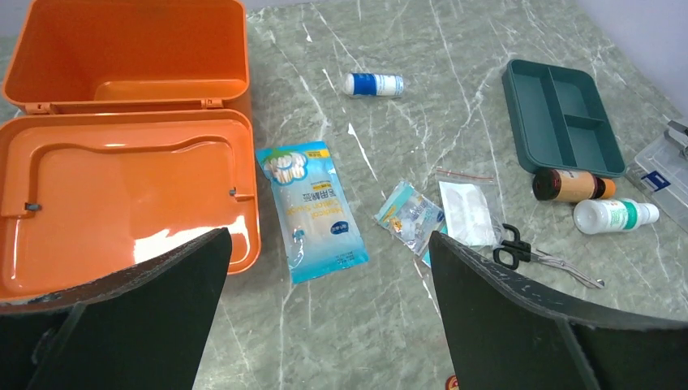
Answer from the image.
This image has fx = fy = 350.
how far is the blue packet at (x=321, y=235) off the gripper centerline, left or right? Answer in a sentence.
The lateral shift required before the jaws line up with the blue packet at (x=321, y=235) is 2.0cm left.
What is the remaining forward travel for the fingers to reach the blue packet at (x=321, y=235)? Answer in a sentence.
Moving straight along its axis, the tool tip reaches the level of the blue packet at (x=321, y=235) after 14.4cm.
